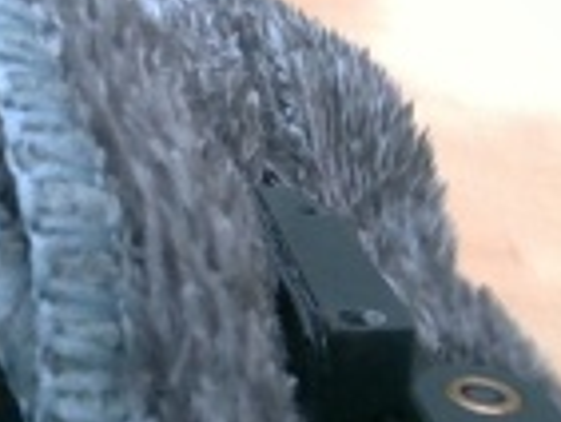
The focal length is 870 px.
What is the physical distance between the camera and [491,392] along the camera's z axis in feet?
0.262

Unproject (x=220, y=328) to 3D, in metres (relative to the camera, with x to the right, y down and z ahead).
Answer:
(-0.005, 0.009, 0.069)

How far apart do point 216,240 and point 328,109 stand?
61 mm

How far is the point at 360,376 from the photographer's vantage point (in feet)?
0.252

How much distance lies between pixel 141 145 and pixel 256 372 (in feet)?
0.067

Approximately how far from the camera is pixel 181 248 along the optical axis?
68 millimetres

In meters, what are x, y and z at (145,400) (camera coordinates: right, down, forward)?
(-0.010, 0.014, 0.063)

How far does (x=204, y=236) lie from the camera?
7.1cm

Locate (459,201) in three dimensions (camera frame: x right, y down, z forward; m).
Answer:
(0.060, -0.003, 0.317)

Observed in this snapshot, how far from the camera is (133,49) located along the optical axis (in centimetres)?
7.4

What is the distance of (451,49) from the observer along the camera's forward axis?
395 millimetres

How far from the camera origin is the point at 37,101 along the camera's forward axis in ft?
0.215

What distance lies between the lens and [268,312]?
0.077 m

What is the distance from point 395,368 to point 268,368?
0.012 m

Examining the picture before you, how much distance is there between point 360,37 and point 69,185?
14.25 inches

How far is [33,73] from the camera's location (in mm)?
66
